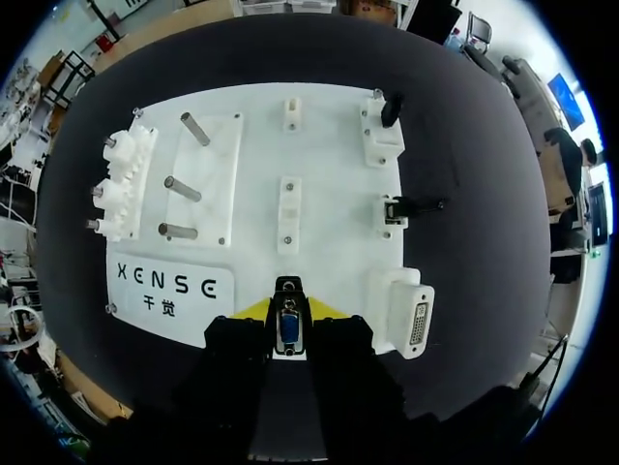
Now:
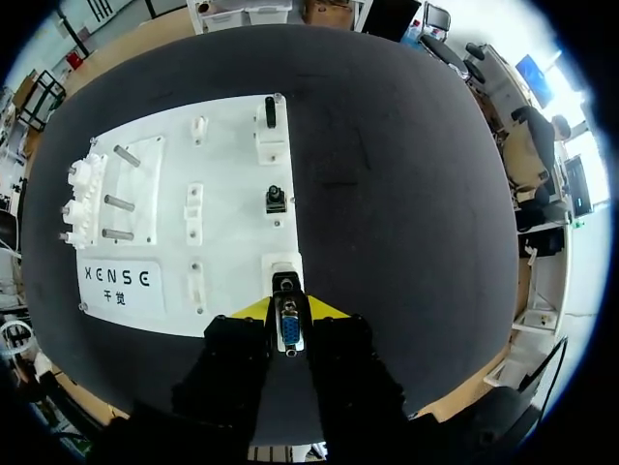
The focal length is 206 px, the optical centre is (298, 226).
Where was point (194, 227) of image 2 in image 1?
[290, 231]
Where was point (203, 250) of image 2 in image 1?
[298, 260]
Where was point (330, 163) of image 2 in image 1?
[430, 175]
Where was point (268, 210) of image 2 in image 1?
[386, 220]
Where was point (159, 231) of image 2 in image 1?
[235, 231]
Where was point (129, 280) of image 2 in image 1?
[184, 288]
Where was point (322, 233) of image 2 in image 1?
[422, 249]
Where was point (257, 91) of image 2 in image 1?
[353, 83]
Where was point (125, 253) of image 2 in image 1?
[181, 253]
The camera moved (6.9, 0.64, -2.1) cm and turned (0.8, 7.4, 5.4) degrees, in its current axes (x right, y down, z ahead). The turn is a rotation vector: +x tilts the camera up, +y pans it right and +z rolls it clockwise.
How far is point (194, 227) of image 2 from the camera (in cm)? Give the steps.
Match in image 1: (290, 231)
Lens distortion: too large to triangulate
Depth by eye ≈ 17.1 cm
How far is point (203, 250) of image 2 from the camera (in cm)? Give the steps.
Match in image 1: (298, 260)
Lens distortion: too large to triangulate
Depth by eye ≈ 17.2 cm
